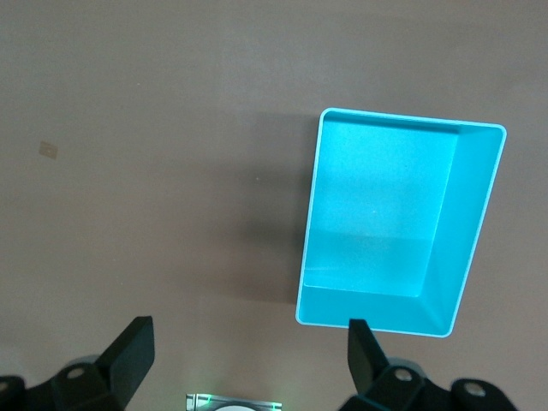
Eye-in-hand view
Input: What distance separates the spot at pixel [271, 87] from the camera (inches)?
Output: 20.2 in.
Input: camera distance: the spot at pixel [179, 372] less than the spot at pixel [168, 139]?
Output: No.
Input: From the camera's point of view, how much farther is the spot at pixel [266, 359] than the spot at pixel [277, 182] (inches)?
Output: 3.6 in.
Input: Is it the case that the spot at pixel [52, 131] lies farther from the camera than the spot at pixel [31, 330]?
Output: No.
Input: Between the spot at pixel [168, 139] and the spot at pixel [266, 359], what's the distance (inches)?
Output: 17.6 in.
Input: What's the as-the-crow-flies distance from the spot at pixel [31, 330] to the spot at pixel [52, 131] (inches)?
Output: 15.6 in.
